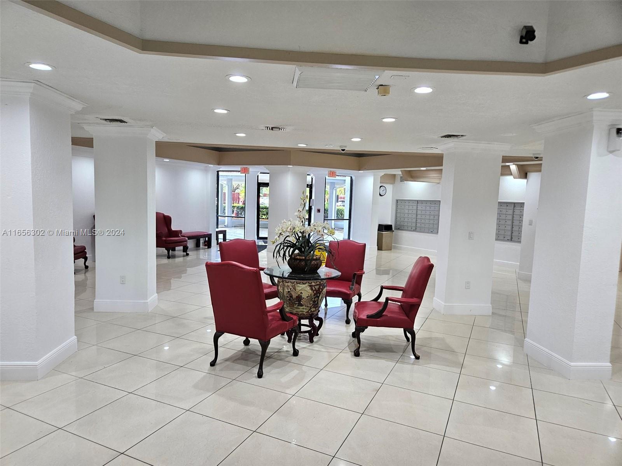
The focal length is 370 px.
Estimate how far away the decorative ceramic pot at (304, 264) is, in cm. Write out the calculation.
Opposite edges: (287, 262), (321, 264)
Physical span ≈ 40.5 cm
Span in the image = √((321 - 287)² + (264 - 262)²) = 34 px
Depth = focal length · physical span / span in the image = 370 · 40.5 / 34 = 440.7 cm
